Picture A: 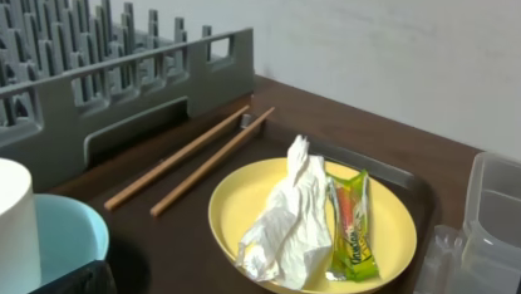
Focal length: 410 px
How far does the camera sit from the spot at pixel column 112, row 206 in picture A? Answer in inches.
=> 14.9 in.
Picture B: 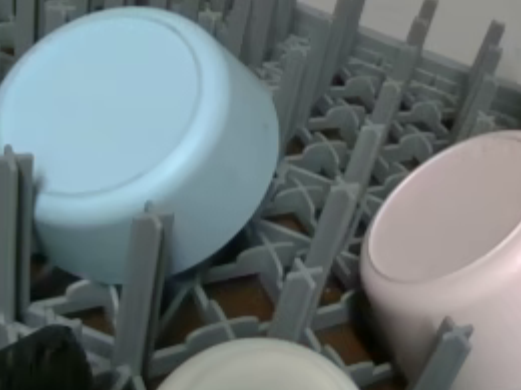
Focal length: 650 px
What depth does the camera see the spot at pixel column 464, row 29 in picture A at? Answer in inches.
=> 20.4 in.
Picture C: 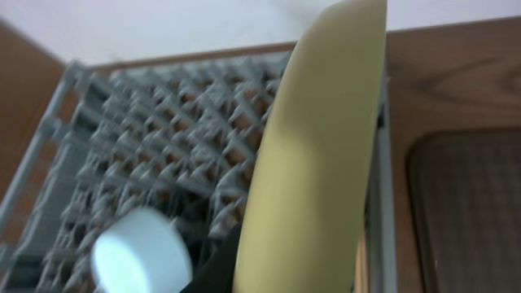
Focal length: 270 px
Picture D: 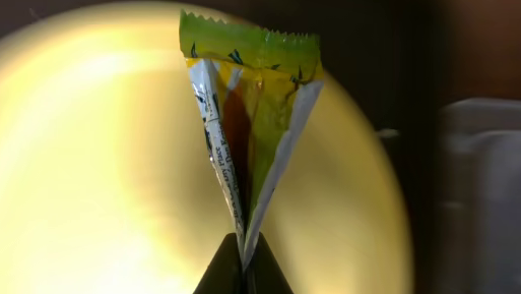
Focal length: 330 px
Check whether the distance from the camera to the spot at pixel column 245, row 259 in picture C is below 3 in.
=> Yes.
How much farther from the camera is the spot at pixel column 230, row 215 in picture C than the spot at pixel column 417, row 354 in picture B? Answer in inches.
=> 4.2 in.
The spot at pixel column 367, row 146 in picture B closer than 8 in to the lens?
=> No.
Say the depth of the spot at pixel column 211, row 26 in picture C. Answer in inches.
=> 17.6 in.
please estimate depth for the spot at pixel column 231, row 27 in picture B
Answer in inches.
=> 19.0 in.
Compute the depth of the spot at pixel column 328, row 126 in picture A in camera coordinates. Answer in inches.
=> 22.8 in.
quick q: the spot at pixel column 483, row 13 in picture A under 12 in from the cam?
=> No.
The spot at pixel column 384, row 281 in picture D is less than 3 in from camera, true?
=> No.
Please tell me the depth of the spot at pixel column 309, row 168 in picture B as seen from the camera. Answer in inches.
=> 16.1 in.
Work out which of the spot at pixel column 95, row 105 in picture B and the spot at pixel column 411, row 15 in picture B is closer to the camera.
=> The spot at pixel column 95, row 105 in picture B.
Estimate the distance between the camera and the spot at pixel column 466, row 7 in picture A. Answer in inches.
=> 20.1 in.
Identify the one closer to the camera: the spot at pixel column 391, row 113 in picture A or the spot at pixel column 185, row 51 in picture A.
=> The spot at pixel column 185, row 51 in picture A.
